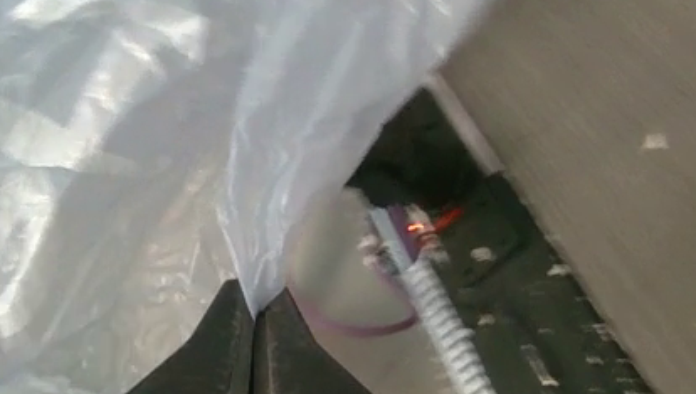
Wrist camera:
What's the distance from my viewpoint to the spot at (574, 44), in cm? The range from the camera to the spot at (574, 44) is 60.2 cm.
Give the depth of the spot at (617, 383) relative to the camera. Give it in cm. The z-distance from the camera to the spot at (617, 383) is 51.0 cm.
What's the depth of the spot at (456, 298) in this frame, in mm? The depth of the spot at (456, 298) is 623 mm.
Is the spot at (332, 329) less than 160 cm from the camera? Yes.
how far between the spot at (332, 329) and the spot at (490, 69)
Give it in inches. The segment joining the spot at (332, 329) and the spot at (490, 69) has a length of 11.3 in.
